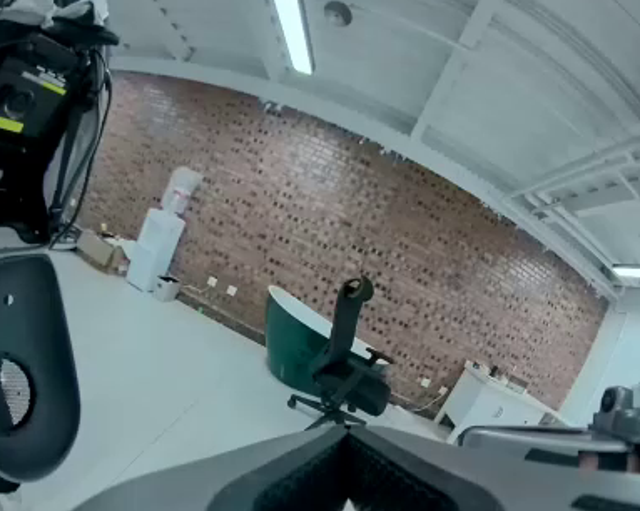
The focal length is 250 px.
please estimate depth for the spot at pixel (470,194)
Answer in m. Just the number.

2.40

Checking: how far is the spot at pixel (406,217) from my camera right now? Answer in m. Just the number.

2.43

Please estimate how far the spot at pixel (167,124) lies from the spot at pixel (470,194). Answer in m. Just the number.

3.46

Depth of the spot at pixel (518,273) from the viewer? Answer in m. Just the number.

2.30

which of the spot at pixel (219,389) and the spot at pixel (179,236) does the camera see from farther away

spot at pixel (179,236)

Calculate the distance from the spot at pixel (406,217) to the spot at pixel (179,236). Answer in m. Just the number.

2.34

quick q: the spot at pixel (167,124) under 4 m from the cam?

Yep

